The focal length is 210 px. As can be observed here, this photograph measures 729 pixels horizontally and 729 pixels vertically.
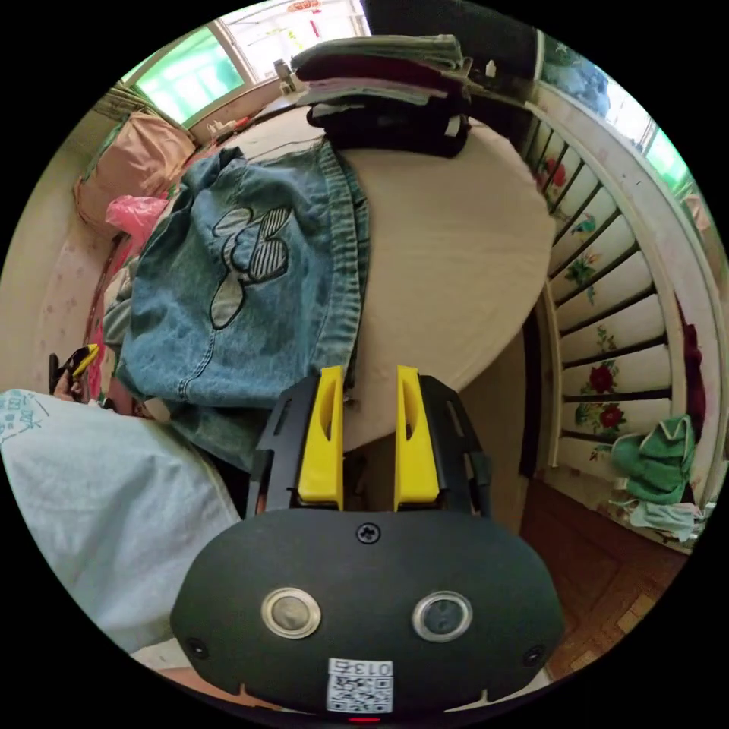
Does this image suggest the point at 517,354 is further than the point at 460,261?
Yes

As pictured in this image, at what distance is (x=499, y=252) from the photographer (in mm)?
288

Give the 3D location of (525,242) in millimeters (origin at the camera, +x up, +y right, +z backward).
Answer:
(236, 294, -282)

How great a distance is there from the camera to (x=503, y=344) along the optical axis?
0.894 feet

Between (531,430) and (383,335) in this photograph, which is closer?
(383,335)

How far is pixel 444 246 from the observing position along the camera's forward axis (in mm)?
302

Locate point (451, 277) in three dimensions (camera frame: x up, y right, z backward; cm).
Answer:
(14.4, 13.2, -29.4)

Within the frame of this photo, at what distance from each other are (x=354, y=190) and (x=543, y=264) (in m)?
0.373

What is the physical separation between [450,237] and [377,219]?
134 mm

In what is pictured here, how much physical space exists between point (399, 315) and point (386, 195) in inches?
10.33

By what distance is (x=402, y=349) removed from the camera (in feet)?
0.960

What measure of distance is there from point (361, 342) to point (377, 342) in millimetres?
23

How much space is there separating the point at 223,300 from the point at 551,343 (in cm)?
119.3

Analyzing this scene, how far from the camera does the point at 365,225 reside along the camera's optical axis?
30.6 cm

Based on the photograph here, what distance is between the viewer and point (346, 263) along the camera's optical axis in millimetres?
300

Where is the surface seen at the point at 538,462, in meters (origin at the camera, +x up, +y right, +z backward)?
(-0.481, 0.900, -0.826)

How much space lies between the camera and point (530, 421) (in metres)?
0.932

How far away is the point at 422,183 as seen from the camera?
0.323 metres

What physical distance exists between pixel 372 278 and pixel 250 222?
320mm

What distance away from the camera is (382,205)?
0.327 m

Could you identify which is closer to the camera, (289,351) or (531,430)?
(289,351)
